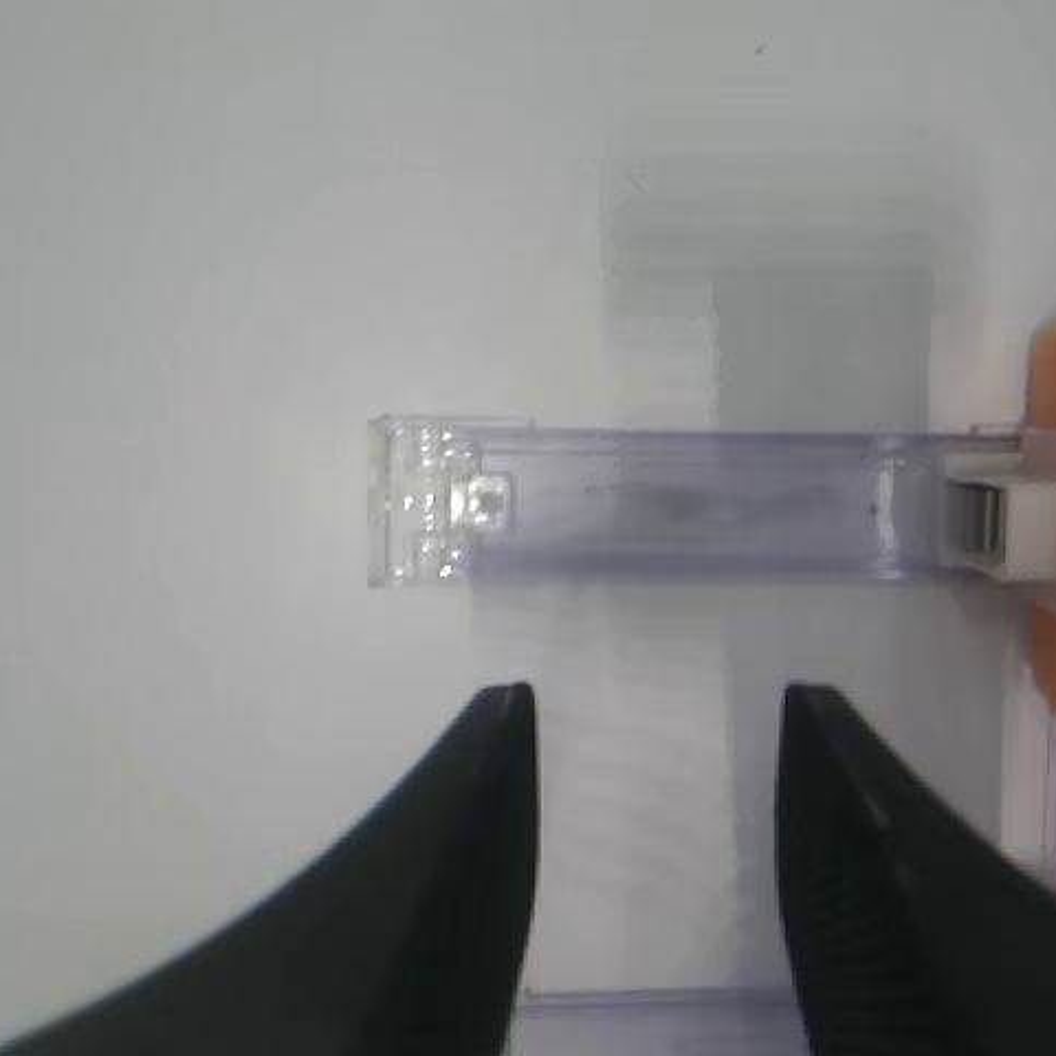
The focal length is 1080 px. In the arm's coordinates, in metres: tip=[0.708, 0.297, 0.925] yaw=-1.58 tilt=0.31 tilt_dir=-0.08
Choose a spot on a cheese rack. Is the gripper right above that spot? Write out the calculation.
Cheese rack: pixel (672, 500)
Going straight down, the gripper lands at: (636, 563)
Offset right in the image ≈ 0.009 m
Offset up in the image ≈ 0.016 m
Image right, in the arm's axes = (cos(yaw), sin(yaw)) = (cos(-1.58), sin(-1.58)) = (-0.009, -1.000)
Image up, in the arm's axes = (-sin(yaw), cos(yaw)) = (1.000, -0.009)
Move = offset right × image right + offset up × image up = 0.009 × (-0.009, -1.000) + 0.016 × (1.000, -0.009) = (0.016, -0.009) m
Goal = tip + move = (0.708, 0.297) + (0.016, -0.009) = (0.724, 0.288) m
Length of the move = √(0.016² + (-0.009)²) = 0.018 m
Lined up (within 0.02 m)? 0.018 < 0.02, so yes
